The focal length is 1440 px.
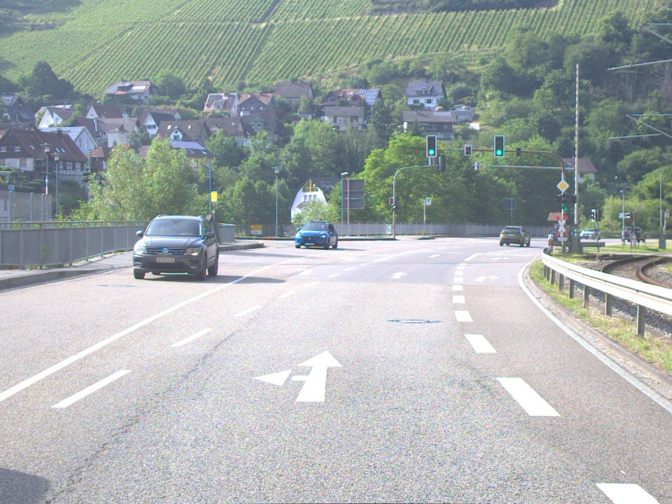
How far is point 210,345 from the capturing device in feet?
60.0

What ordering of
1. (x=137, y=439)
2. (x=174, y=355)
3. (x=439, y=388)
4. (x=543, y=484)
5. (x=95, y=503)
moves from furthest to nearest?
(x=174, y=355), (x=439, y=388), (x=137, y=439), (x=543, y=484), (x=95, y=503)

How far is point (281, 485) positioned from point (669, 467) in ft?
8.73

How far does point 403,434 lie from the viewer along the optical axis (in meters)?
10.6

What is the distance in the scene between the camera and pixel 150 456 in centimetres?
951

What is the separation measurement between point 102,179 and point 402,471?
2310 inches

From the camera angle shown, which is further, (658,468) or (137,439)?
(137,439)

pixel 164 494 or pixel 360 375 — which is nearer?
pixel 164 494

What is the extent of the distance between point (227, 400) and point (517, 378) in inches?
140

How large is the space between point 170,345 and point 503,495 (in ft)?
33.8

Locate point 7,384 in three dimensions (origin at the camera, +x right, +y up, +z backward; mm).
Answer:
(-3086, -1238, -13557)

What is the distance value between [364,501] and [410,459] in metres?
1.48

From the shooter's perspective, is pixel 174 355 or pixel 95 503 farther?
pixel 174 355

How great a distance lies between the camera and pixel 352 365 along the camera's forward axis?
16.0m

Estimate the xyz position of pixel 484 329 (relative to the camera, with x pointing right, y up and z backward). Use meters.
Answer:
(2.29, -1.18, -22.15)

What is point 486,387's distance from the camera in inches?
542

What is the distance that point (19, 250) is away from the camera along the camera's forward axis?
37.4 m

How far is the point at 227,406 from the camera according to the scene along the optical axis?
1225cm

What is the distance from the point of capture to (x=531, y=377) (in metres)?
14.9

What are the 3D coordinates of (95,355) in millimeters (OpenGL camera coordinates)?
(-2765, -1177, -16610)

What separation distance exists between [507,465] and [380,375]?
5.51m

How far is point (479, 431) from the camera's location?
431 inches

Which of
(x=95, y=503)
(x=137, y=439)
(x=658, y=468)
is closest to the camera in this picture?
(x=95, y=503)
